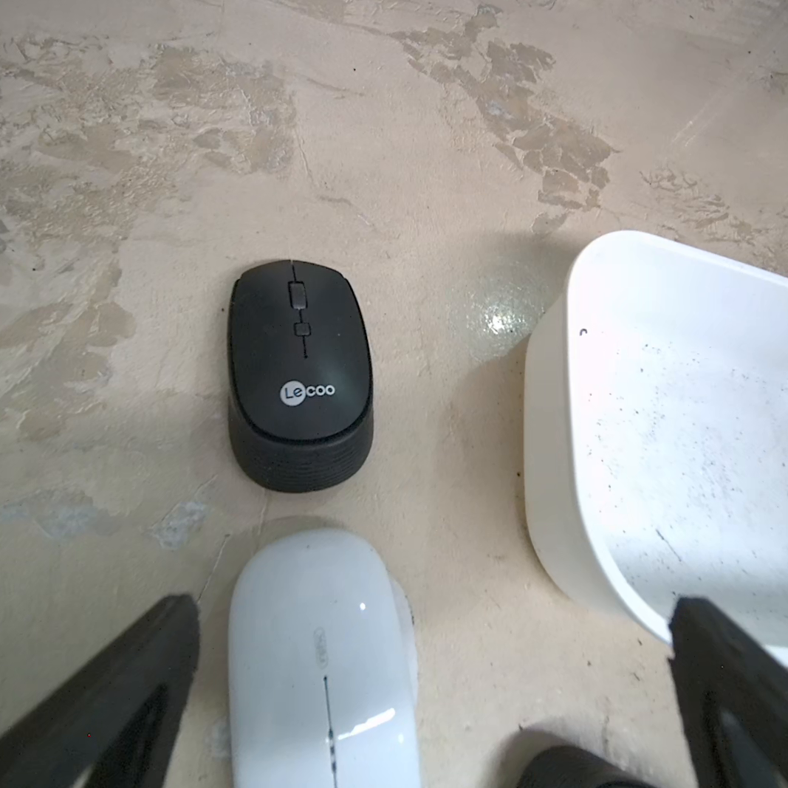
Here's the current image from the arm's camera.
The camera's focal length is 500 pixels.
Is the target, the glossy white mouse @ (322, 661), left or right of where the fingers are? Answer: left
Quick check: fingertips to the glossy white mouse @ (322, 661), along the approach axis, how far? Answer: 34 mm
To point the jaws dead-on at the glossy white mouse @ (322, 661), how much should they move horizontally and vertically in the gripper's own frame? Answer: left 38 mm and down 66 mm
